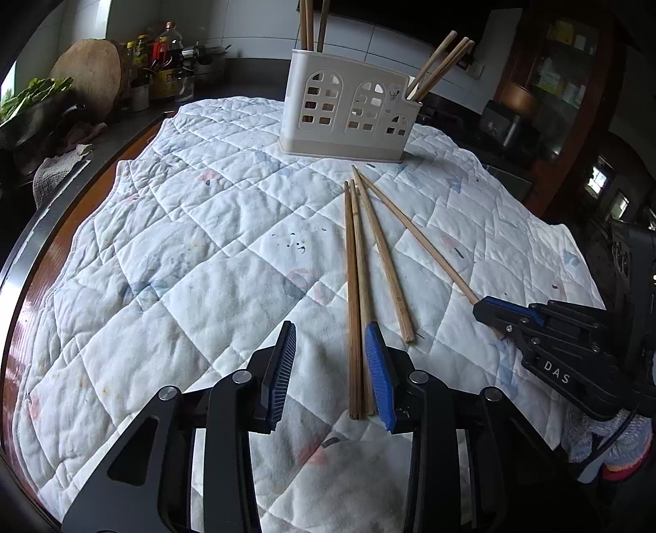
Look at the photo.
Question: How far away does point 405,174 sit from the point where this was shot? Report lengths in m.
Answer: 0.343 m

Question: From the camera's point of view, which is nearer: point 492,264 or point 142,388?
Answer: point 142,388

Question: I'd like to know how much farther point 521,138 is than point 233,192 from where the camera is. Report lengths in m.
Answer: 0.576 m

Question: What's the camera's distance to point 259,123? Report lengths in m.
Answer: 0.387 m

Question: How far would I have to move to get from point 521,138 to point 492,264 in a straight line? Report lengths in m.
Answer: 1.071 m

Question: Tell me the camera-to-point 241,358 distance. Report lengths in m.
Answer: 0.131 m

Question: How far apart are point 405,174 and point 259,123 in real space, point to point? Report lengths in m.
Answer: 0.267 m

